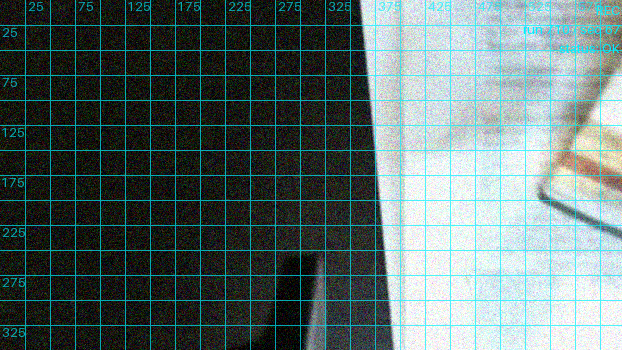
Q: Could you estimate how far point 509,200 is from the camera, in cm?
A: Around 25.6 centimeters
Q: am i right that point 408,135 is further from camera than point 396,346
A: No
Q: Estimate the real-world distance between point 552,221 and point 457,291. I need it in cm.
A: Around 4.4 centimeters
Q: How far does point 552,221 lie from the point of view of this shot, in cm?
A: Around 25.7 centimeters
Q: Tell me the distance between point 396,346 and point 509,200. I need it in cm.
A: Around 7.7 centimeters
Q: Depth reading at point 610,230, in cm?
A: Around 24.8 centimeters
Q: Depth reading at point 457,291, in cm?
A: Around 27.8 centimeters
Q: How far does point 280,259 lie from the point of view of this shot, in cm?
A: Around 28.4 centimeters
